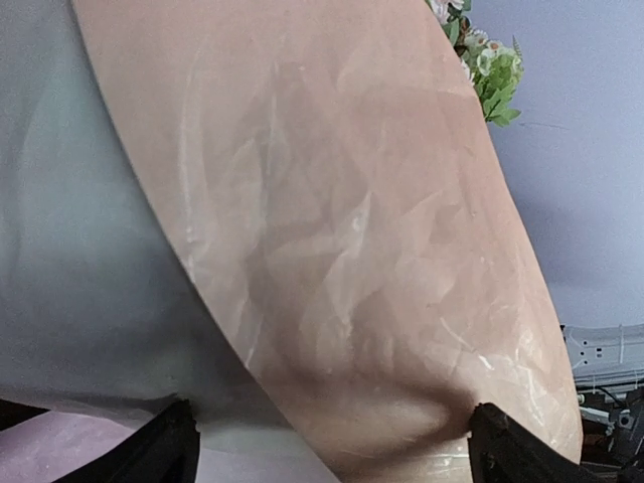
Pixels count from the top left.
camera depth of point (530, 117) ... 59 centimetres
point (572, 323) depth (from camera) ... 65 centimetres
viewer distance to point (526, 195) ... 64 centimetres
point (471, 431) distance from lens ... 10 centimetres
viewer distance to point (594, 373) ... 62 centimetres
